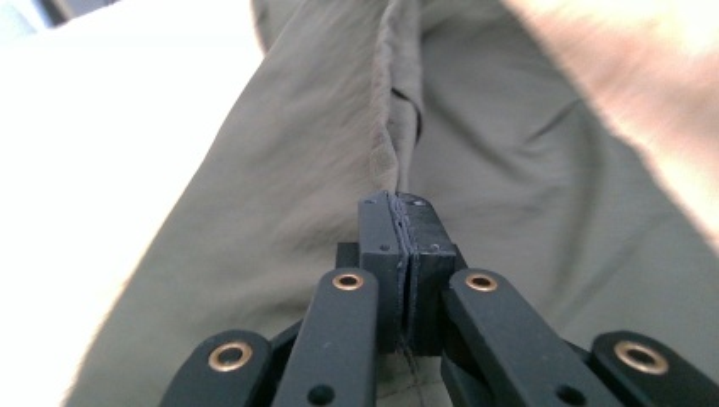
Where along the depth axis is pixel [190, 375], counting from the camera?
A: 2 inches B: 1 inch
A
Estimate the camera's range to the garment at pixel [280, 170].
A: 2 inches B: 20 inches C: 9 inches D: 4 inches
C
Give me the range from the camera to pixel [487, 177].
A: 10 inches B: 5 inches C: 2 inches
A
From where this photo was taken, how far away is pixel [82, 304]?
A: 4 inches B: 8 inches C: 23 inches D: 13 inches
B
